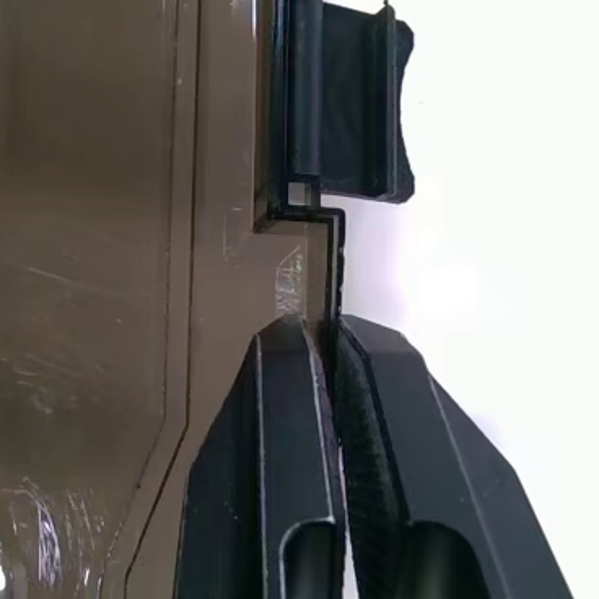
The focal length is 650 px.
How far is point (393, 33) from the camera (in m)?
0.11
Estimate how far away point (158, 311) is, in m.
0.12
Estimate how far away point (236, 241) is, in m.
0.12
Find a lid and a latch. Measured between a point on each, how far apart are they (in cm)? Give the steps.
Lid: pixel (26, 290), depth ≈ 10.9 cm
Latch: pixel (354, 98), depth ≈ 10.5 cm
Gap across the image ≈ 6.3 cm
Depth gap = 10.9 − 10.5 = 0.4 cm
Straight-line distance = √(gap across the image² + depth gap²) = √(6.3² + 0.4²) = 6.3 cm
